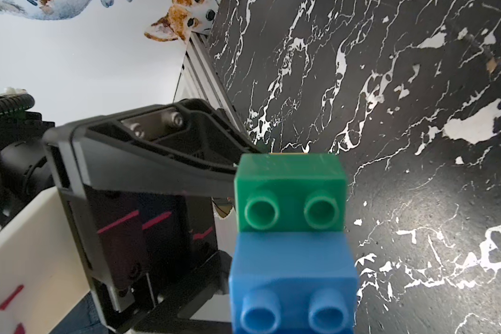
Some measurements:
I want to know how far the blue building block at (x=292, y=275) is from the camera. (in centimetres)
That's 7.4 centimetres.
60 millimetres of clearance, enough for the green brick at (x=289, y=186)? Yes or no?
Yes.
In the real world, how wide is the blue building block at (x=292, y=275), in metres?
Best guess: 0.031 metres.
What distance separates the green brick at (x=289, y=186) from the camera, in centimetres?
I'd estimate 8.5 centimetres.
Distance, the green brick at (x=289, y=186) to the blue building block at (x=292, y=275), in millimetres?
It comes to 22 millimetres.
